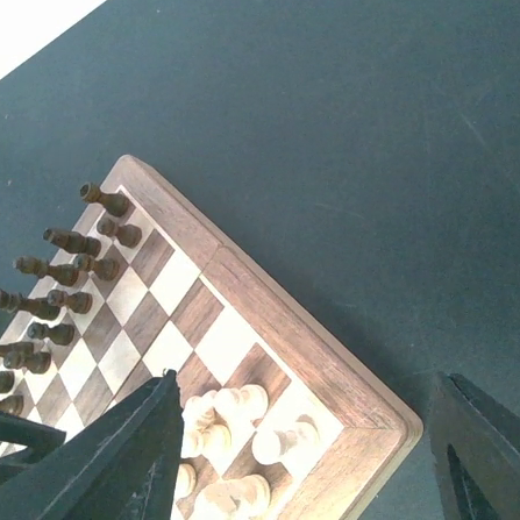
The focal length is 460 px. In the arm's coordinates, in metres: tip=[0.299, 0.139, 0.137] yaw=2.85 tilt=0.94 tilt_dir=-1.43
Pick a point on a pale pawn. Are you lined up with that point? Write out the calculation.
Pale pawn: at (271, 444)
Where the gripper would land if it went straight down: (450, 410)
Error right in the image ≈ -0.058 m
Error up in the image ≈ -0.013 m
Image right, in the arm's axes = (cos(yaw), sin(yaw)) = (cos(2.85), sin(2.85)) = (-0.958, 0.287)
Image up, in the arm's axes = (-sin(yaw), cos(yaw)) = (-0.287, -0.958)
Move = error right × image right + error up × image up = -0.058 × (-0.958, 0.287) + (-0.013) × (-0.287, -0.958) = (0.059, -0.004) m
Target = tip + move = (0.299, 0.139) + (0.059, -0.004) = (0.358, 0.135) m
Length of the move = √(0.059² + (-0.004)²) = 0.059 m
Lined up (within 0.02 m)? 0.059 ≥ 0.02, so no
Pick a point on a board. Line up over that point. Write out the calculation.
Board: at (189, 307)
Where the gripper would land if it went straight down: (450, 410)
Error right in the image ≈ -0.137 m
Error up in the image ≈ 0.056 m
Image right, in the arm's axes = (cos(yaw), sin(yaw)) = (cos(2.85), sin(2.85)) = (-0.958, 0.287)
Image up, in the arm's axes = (-sin(yaw), cos(yaw)) = (-0.287, -0.958)
Move = error right × image right + error up × image up = -0.137 × (-0.958, 0.287) + 0.056 × (-0.287, -0.958) = (0.115, -0.093) m
Target = tip + move = (0.299, 0.139) + (0.115, -0.093) = (0.414, 0.046) m
Length of the move = √(0.115² + (-0.093)²) = 0.148 m
Lined up already (within 0.02 m)? 0.148 ≥ 0.02, so no
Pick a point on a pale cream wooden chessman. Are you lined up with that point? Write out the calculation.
Pale cream wooden chessman: at (233, 499)
Where the gripper would land if it went straight down: (450, 410)
Error right in the image ≈ -0.081 m
Error up in the image ≈ -0.036 m
Image right, in the arm's axes = (cos(yaw), sin(yaw)) = (cos(2.85), sin(2.85)) = (-0.958, 0.287)
Image up, in the arm's axes = (-sin(yaw), cos(yaw)) = (-0.287, -0.958)
Move = error right × image right + error up × image up = -0.081 × (-0.958, 0.287) + (-0.036) × (-0.287, -0.958) = (0.088, 0.011) m
Target = tip + move = (0.299, 0.139) + (0.088, 0.011) = (0.387, 0.150) m
Length of the move = √(0.088² + 0.011²) = 0.089 m
Lined up (within 0.02 m)? 0.089 ≥ 0.02, so no
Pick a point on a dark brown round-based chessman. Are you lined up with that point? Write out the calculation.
Dark brown round-based chessman: at (127, 234)
Where the gripper would land if it went straight down: (450, 410)
Error right in the image ≈ -0.188 m
Error up in the image ≈ 0.109 m
Image right, in the arm's axes = (cos(yaw), sin(yaw)) = (cos(2.85), sin(2.85)) = (-0.958, 0.287)
Image up, in the arm's axes = (-sin(yaw), cos(yaw)) = (-0.287, -0.958)
Move = error right × image right + error up × image up = -0.188 × (-0.958, 0.287) + 0.109 × (-0.287, -0.958) = (0.149, -0.158) m
Target = tip + move = (0.299, 0.139) + (0.149, -0.158) = (0.448, -0.019) m
Length of the move = √(0.149² + (-0.158)²) = 0.217 m
Lined up (within 0.02 m)? 0.217 ≥ 0.02, so no
